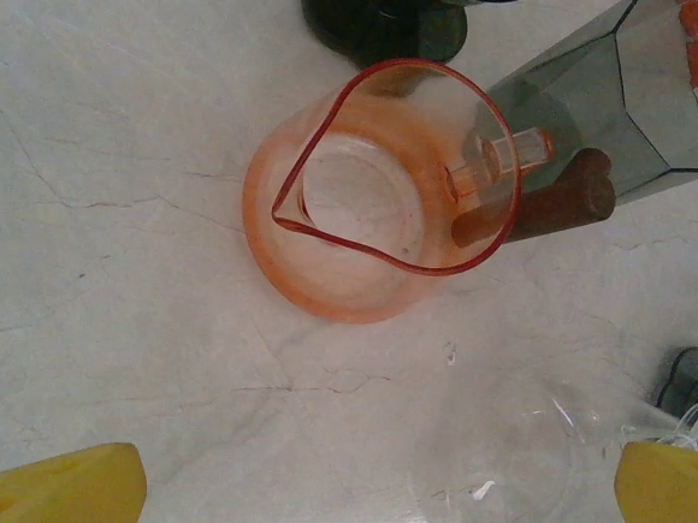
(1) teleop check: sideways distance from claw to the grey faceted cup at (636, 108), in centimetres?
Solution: That's 10.4 centimetres right.
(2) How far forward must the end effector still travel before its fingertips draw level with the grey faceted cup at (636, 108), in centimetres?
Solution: About 13.2 centimetres.
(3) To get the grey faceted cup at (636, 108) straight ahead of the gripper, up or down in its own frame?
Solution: Move up.
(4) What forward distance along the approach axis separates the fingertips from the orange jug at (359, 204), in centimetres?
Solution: Estimated 16.7 centimetres.
